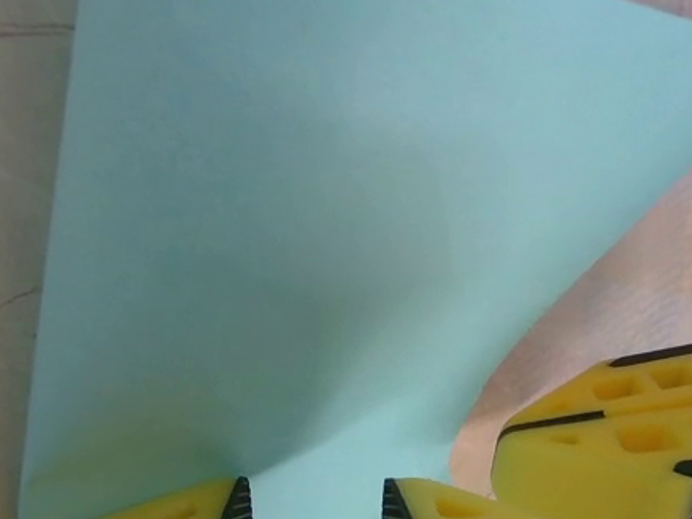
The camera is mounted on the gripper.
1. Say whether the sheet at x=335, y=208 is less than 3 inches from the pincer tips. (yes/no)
Yes.
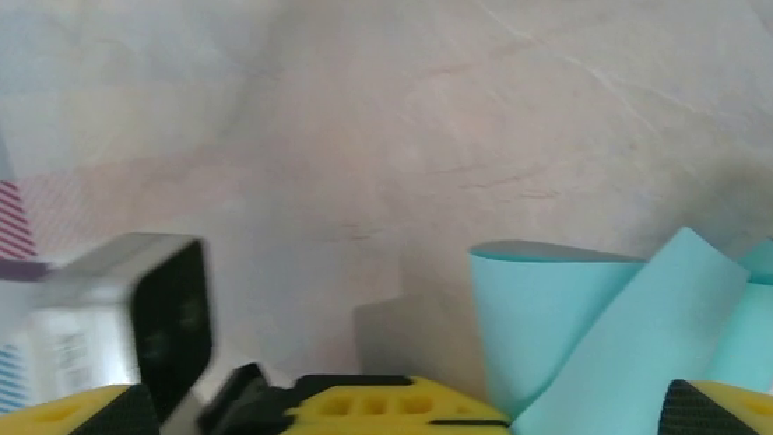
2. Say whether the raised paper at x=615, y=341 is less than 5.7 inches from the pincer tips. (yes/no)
Yes.
